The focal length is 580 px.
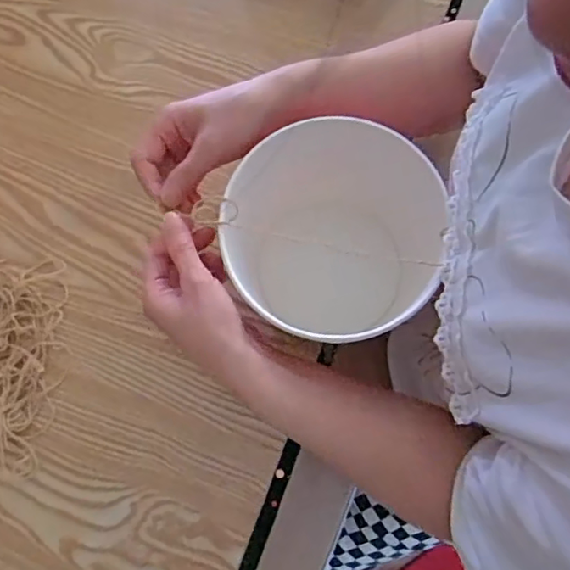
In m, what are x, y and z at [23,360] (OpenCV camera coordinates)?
(-0.232, 0.067, 0.513)

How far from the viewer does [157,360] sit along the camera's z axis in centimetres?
52.1

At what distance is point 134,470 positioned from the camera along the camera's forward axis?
0.50m

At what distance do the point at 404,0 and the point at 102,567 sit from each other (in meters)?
0.61

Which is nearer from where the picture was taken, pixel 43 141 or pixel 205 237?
pixel 205 237

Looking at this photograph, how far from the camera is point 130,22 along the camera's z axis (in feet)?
1.98

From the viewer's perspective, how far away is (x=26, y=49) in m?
0.60

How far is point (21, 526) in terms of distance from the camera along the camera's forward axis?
488 mm

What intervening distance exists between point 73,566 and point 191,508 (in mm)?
107

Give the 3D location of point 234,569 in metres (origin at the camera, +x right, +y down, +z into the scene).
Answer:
(-0.042, 0.235, 0.479)

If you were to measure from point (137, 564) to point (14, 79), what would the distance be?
0.48m

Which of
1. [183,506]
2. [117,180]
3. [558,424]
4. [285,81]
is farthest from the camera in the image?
[117,180]

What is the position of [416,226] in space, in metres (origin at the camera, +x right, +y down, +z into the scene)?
(0.120, -0.053, 0.528)

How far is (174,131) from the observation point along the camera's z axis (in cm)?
42.7

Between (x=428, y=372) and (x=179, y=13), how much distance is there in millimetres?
442

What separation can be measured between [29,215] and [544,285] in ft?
1.53

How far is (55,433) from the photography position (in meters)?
0.50

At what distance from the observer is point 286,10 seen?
23.56 inches

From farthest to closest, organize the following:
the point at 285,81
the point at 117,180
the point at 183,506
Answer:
1. the point at 117,180
2. the point at 183,506
3. the point at 285,81

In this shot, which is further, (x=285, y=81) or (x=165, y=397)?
(x=165, y=397)

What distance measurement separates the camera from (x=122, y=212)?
55.6 centimetres

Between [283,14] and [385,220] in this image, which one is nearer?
[385,220]

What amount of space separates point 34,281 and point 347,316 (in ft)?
0.95
